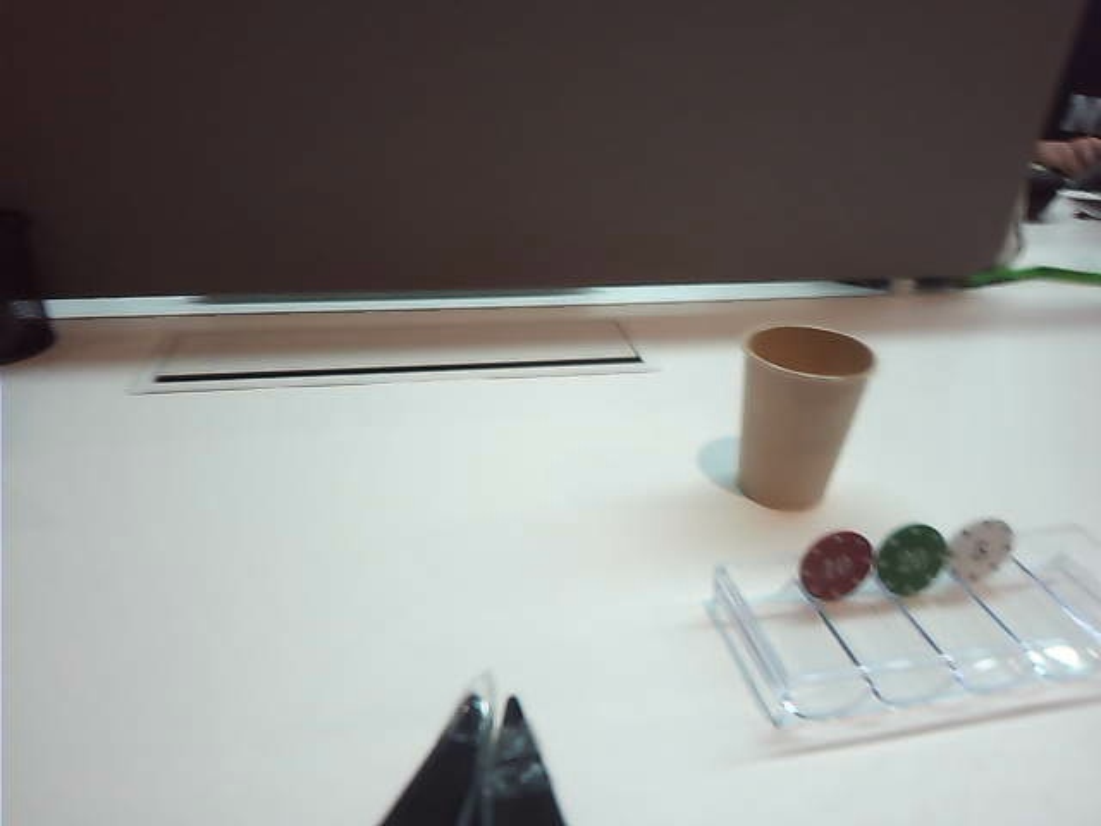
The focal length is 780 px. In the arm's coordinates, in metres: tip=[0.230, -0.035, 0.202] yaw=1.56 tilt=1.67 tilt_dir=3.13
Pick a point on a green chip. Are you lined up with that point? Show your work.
Green chip: pixel (912, 554)
Going straight down, the gripper lands: below the image
Gap right in the image ≈ 0.178 m
Gap up in the image ≈ 0.258 m
Image right, in the arm's axes = (cos(yaw), sin(yaw)) = (cos(1.56), sin(1.56)) = (0.011, 1.000)
Image up, in the arm's axes = (-sin(yaw), cos(yaw)) = (-1.000, 0.011)
Move = gap right × image right + gap up × image up = 0.178 × (0.011, 1.000) + 0.258 × (-1.000, 0.011) = (-0.256, 0.181) m
New position = tip + move = (0.230, -0.035) + (-0.256, 0.181) = (-0.026, 0.146) m
Length of the move = √((-0.256)² + 0.181²) = 0.314 m
Lined up (within 0.02 m)? 0.314 ≥ 0.02, so no
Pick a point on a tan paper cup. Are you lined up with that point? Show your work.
Tan paper cup: pixel (809, 400)
Going straight down, the gripper lands: below the image
Gap right in the image ≈ 0.136 m
Gap up in the image ≈ 0.312 m
Image right, in the arm's axes = (cos(yaw), sin(yaw)) = (cos(1.56), sin(1.56)) = (0.011, 1.000)
Image up, in the arm's axes = (-sin(yaw), cos(yaw)) = (-1.000, 0.011)
Move = gap right × image right + gap up × image up = 0.136 × (0.011, 1.000) + 0.312 × (-1.000, 0.011) = (-0.311, 0.139) m
New position = tip + move = (0.230, -0.035) + (-0.311, 0.139) = (-0.081, 0.104) m
Length of the move = √((-0.311)² + 0.139²) = 0.341 m
Lined up (within 0.02 m)? 0.341 ≥ 0.02, so no
